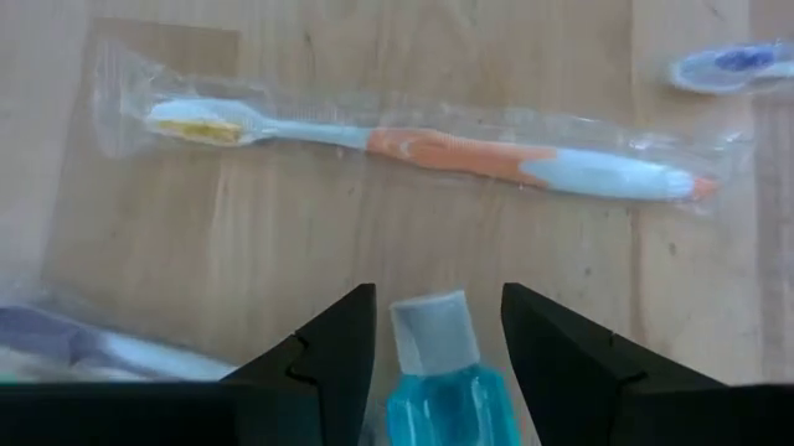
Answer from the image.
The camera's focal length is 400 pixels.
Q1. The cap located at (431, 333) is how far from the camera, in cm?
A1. 11 centimetres

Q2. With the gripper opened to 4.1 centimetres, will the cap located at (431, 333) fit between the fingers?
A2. yes

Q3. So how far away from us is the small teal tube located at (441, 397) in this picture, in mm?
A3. 102 millimetres

